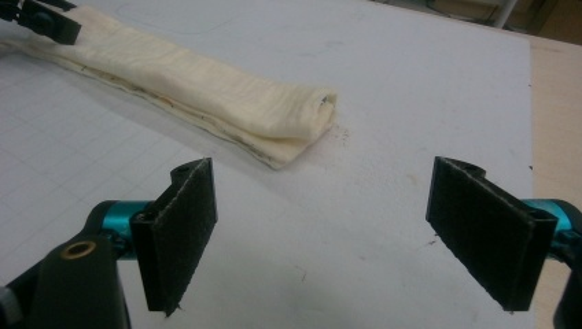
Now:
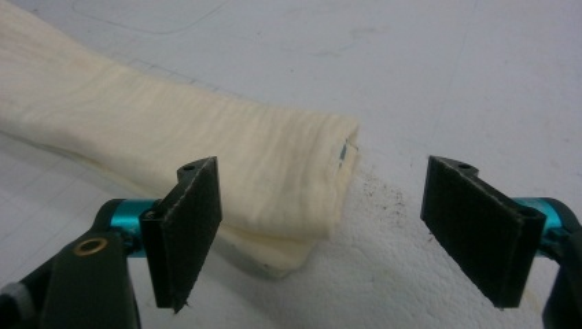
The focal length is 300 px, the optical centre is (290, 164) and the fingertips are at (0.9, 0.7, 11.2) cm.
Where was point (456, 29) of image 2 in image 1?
[399, 46]
